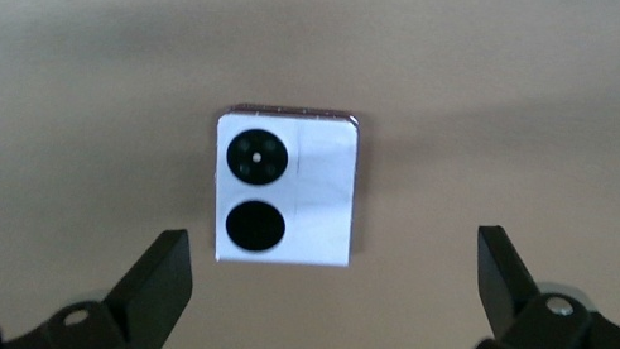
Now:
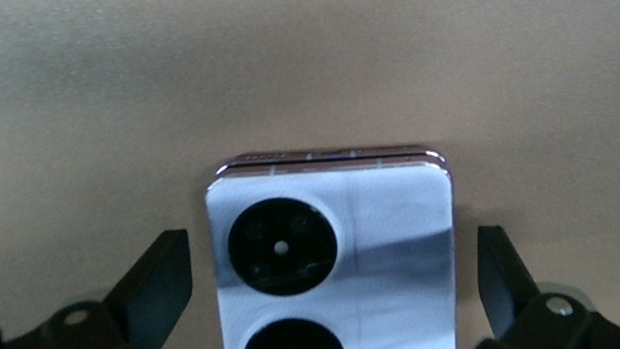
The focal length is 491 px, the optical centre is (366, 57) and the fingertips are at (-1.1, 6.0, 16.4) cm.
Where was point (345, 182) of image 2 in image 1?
[297, 124]
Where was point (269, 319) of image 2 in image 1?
[244, 199]
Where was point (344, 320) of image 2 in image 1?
[287, 205]
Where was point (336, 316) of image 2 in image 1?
[283, 202]
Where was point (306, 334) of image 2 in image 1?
[264, 211]
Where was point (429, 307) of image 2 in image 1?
[337, 204]
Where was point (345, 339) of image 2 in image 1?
[286, 217]
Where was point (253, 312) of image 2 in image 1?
[235, 194]
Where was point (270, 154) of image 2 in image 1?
[257, 105]
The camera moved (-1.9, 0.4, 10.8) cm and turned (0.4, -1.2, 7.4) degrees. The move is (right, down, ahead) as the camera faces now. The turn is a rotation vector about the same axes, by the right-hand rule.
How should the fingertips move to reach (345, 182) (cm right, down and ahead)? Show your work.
Match in image 1: (297, 124)
Lens distortion: small
Without the rotation = (297, 124) rotated by (-0.4, 1.2, -7.4) degrees = (317, 135)
Disparity in y = 135 - 182 = -47 px
Pixels from centre = 135 - 57 = 78 px
Depth = (focal length * move down - pixels from centre * move ahead) / disparity = (491 * 0.4 - 78 * 10.8) / (-47) = (196.4 - 842.4) / (-47) = -646 / (-47) = 13.7 cm
Right of the camera = (x - centre x) * depth / focal length = (345 - 366) * 13.7 / 491 = -0.6 cm
Down from the camera = (y - centre y) * depth / focal length = (182 - 57) * 13.7 / 491 = 3.5 cm
From the fingertips = (right, down, depth) - fingertips = (-0.6, 3.5, 13.7) - (-1.1, 6.0, 16.4) = (0.5, -2.5, -2.7) cm
If I closed now, would that point be between the fingertips? no
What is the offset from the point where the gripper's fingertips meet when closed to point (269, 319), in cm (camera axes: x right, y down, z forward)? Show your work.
Match in image 1: (244, 199)
Lens distortion: small
Without the rotation = (244, 199) rotated by (-0.4, 1.2, -7.4) degrees = (274, 216)
Disparity in y = 216 - 319 = -103 px
Pixels from centre = 216 - 57 = 159 px
Depth = (focal length * move down - pixels from centre * move ahead) / disparity = (491 * 0.4 - 159 * 10.8) / (-103) = (196.4 - 1717.2) / (-103) = -1520.8 / (-103) = 14.8 cm
Right of the camera = (x - centre x) * depth / focal length = (269 - 366) * 14.8 / 491 = -2.9 cm
Down from the camera = (y - centre y) * depth / focal length = (319 - 57) * 14.8 / 491 = 7.9 cm
From the fingertips = (right, down, depth) - fingertips = (-2.9, 7.9, 14.8) - (-1.1, 6.0, 16.4) = (-1.8, 1.9, -1.6) cm
If I closed now, would that point be between the fingertips? maybe
